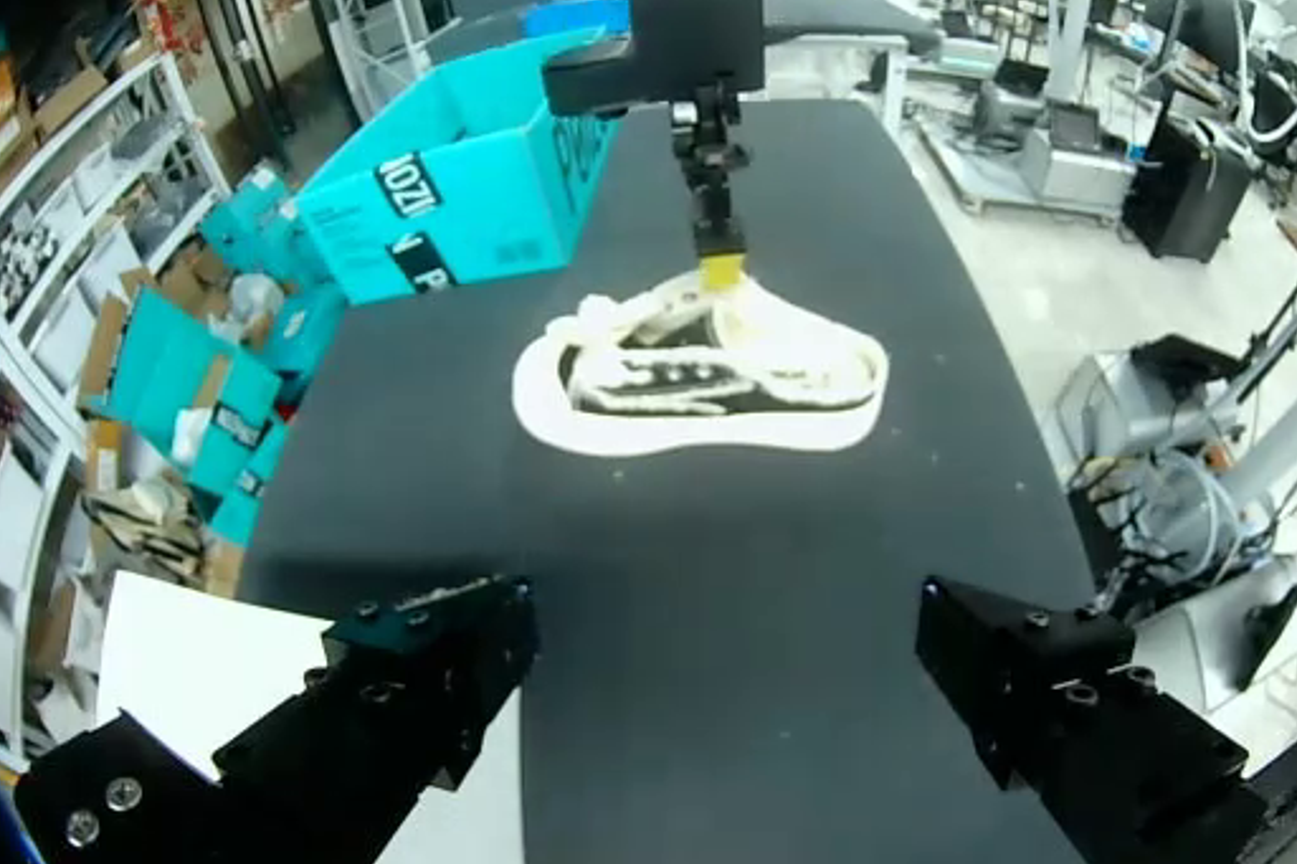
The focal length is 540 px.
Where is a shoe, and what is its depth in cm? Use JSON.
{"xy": [685, 366], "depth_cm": 30.2}
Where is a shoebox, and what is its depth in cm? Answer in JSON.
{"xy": [464, 188], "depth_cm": 41.7}
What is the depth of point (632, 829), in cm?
22.3
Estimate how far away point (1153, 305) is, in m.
1.449
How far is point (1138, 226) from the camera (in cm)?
164.2
